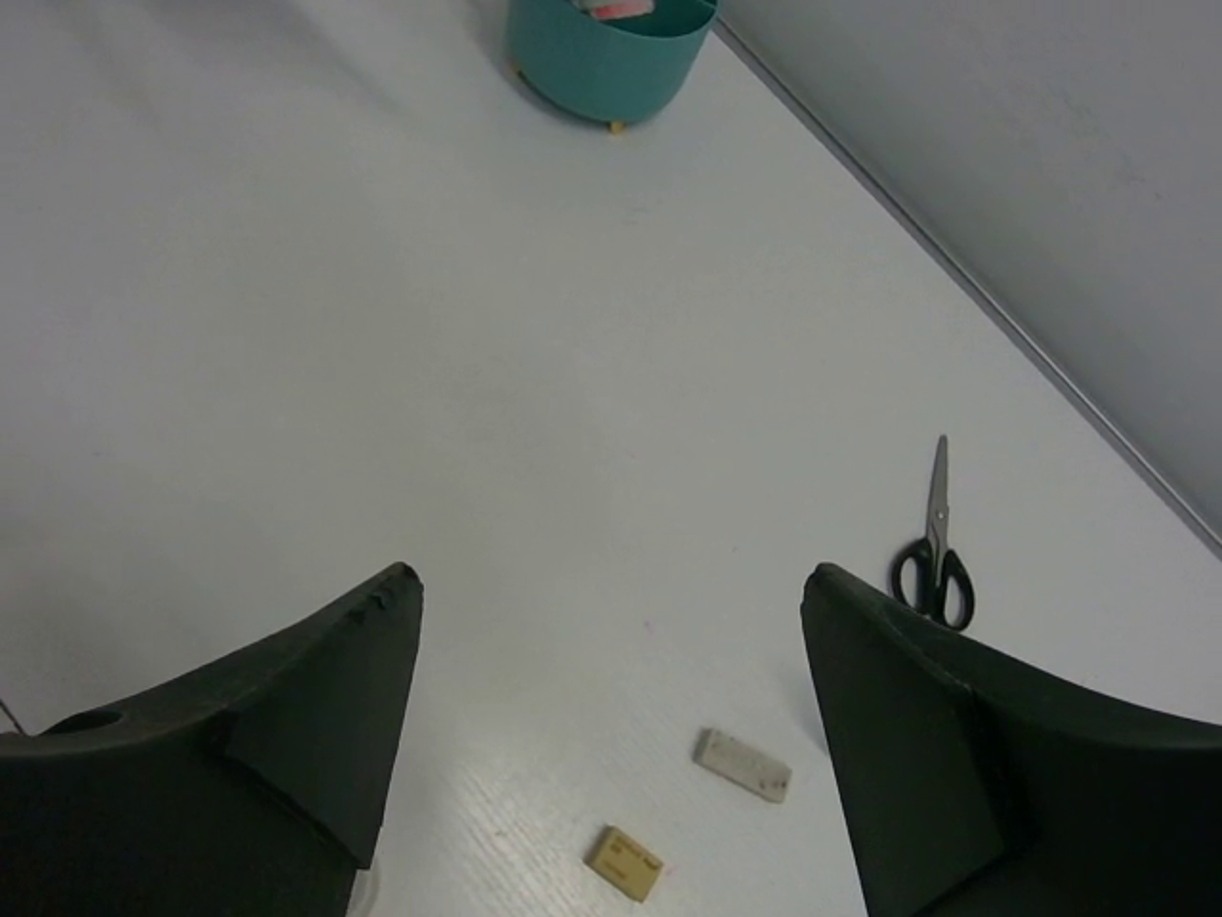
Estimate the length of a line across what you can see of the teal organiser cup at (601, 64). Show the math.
Actual size ≈ 13.3 cm
Endpoints: (512, 64), (690, 64)
Size in pixels = 690 - 512 = 178 px
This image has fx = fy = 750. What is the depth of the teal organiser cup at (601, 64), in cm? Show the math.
Depth = focal length · actual size / size in pixels = 750 · 13.3 / 178 = 56.0 cm
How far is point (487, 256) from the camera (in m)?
0.509
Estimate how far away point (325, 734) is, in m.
0.099
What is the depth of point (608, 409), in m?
0.492
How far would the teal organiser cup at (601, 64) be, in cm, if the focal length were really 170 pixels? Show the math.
Depth = focal length · actual size / size in pixels = 170 · 13.3 / 178 = 12.7 cm
